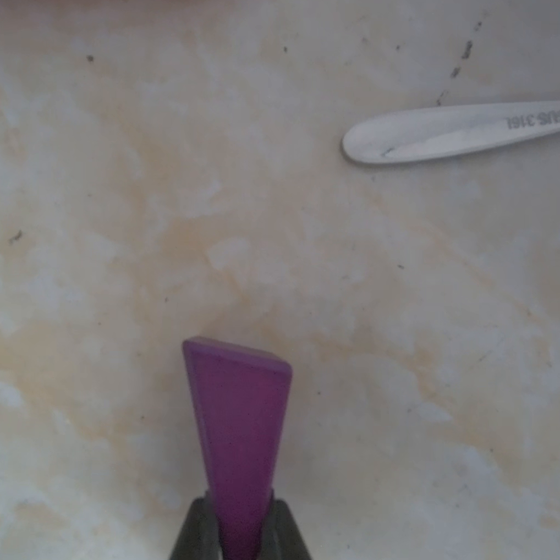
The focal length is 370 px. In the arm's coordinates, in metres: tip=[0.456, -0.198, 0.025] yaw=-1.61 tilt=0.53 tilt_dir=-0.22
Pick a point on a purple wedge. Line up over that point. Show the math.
Purple wedge: at (239, 436)
Going straight down, the gripper lands at: (228, 509)
Gap right in the image ≈ 0.001 m
Gap up in the image ≈ 0.020 m
Image right, in the arm's axes = (cos(yaw), sin(yaw)) = (cos(-1.61), sin(-1.61)) = (-0.039, -0.999)
Image up, in the arm's axes = (-sin(yaw), cos(yaw)) = (0.999, -0.039)
Move = gap right * image right + gap up * image up = 0.001 * (-0.039, -0.999) + 0.020 * (0.999, -0.039) = (0.020, -0.002) m
Target = tip + move = (0.456, -0.198) + (0.020, -0.002) = (0.476, -0.200) m
Distance to move = sqrt(0.020^2 + (-0.002)^2) = 0.02010 m
Lined up before moving (within 0.02 m)? 0.02010 >= 0.02, so no
